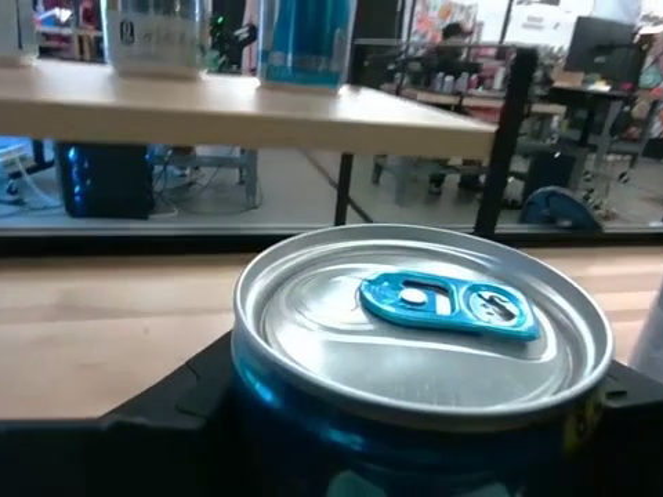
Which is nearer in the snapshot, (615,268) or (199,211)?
(615,268)

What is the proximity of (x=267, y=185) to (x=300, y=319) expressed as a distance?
3685mm

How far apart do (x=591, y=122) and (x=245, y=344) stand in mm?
4706

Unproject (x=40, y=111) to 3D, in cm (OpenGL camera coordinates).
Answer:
(-9.2, 4.4, -14.1)

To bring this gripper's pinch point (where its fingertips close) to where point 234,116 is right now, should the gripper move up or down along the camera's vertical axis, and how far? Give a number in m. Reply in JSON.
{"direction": "up", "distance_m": 0.066}

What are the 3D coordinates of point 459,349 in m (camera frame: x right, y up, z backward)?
(0.020, -0.016, -0.068)

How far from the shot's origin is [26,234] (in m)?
0.352

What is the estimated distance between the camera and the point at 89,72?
0.244 meters

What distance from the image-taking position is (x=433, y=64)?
3695mm

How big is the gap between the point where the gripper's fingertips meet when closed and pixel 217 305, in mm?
229

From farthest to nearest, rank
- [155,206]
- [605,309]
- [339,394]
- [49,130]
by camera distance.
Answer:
[155,206] > [605,309] > [49,130] > [339,394]

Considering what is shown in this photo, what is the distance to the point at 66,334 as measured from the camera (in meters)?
0.271

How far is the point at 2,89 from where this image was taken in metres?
0.154

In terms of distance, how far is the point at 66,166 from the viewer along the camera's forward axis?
8.644ft

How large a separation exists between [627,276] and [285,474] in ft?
1.603

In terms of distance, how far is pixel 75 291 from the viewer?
0.316m

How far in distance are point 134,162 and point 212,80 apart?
8.892ft

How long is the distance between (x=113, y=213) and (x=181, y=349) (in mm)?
2833

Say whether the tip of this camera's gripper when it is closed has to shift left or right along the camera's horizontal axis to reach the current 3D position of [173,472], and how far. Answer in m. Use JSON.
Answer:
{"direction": "left", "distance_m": 0.028}

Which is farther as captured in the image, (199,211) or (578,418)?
(199,211)

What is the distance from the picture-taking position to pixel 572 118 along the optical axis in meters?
4.015

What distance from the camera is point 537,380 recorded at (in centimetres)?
6.5

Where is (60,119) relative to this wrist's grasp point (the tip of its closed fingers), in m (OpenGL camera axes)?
(-0.098, 0.062, -0.034)

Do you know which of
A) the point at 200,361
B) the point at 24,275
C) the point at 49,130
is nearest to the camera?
the point at 200,361

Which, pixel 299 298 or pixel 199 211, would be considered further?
pixel 199 211

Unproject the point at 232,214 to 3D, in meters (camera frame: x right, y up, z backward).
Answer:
(-0.663, 0.226, -3.006)

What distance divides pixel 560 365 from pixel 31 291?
0.343m
